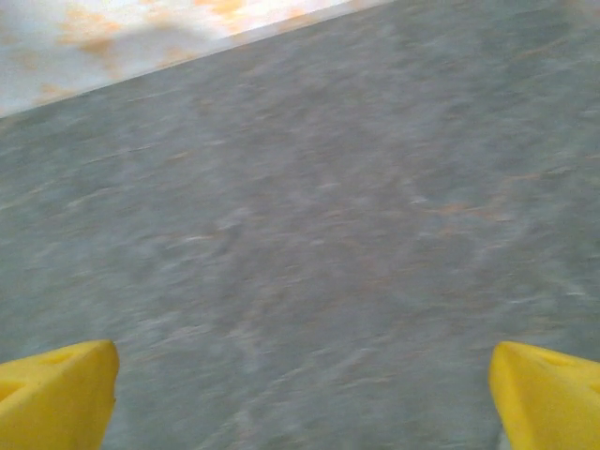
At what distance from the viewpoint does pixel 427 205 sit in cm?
24.3

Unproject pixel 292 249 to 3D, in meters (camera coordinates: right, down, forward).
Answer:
(-0.008, 0.018, 0.240)

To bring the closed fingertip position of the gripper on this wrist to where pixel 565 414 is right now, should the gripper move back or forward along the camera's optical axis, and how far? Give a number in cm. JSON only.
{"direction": "back", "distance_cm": 2.5}

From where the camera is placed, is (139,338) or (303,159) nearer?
(139,338)

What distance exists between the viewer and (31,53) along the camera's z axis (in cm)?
36.9

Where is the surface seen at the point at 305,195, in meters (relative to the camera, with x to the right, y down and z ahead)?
(0.001, -0.019, 0.263)

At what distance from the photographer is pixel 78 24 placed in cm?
36.1

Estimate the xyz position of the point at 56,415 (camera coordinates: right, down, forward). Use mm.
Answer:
(-49, 39, 72)

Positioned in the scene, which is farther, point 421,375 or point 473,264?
point 473,264

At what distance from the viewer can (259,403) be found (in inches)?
7.58

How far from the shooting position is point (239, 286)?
0.23 meters

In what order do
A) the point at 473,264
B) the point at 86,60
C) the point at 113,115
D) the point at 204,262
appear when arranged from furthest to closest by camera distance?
the point at 86,60, the point at 113,115, the point at 204,262, the point at 473,264

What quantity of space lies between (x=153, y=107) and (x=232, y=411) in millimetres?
279

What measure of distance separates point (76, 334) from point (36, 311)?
0.04m

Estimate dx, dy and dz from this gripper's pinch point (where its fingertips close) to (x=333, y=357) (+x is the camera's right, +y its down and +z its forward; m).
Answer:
(0.016, 0.039, 0.107)

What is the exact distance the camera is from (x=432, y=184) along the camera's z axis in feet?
0.83

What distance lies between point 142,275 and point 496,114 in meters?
0.28

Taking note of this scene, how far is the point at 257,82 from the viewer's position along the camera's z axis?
34.3 cm

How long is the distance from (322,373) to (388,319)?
0.155ft

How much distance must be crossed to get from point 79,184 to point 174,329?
166mm

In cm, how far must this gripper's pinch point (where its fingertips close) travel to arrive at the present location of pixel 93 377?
5.0

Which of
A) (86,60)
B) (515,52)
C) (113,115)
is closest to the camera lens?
(515,52)

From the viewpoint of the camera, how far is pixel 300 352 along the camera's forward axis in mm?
204

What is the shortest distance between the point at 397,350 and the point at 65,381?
16.2cm

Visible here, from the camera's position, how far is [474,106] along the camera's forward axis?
0.29m

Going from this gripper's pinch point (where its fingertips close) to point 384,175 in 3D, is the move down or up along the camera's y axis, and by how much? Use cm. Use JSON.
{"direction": "up", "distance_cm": 6.8}

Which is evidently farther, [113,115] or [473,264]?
[113,115]
